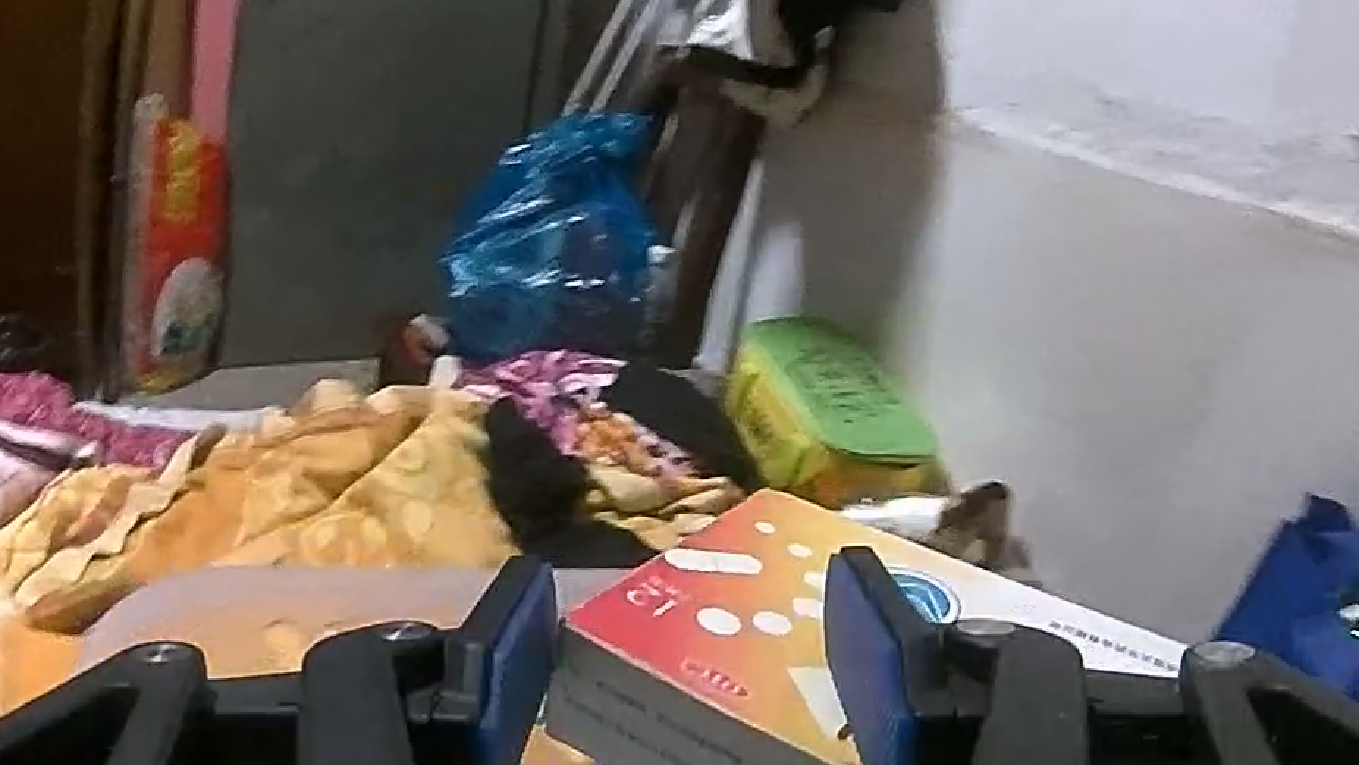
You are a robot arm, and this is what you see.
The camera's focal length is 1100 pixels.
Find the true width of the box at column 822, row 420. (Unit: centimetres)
Around 19.1cm
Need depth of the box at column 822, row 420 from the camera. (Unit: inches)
Around 47.9in
